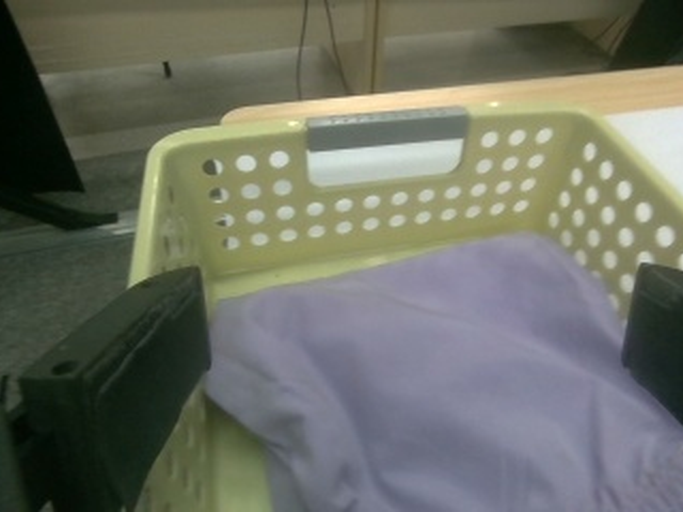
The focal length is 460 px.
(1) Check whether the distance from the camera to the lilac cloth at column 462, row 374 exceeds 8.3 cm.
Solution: yep
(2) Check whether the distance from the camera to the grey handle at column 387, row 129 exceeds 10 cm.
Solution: yep
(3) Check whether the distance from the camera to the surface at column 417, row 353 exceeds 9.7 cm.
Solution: yep
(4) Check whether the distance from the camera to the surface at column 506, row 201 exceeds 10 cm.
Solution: yep
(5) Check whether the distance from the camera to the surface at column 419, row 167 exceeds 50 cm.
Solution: nope
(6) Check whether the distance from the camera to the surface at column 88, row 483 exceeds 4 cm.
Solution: yep
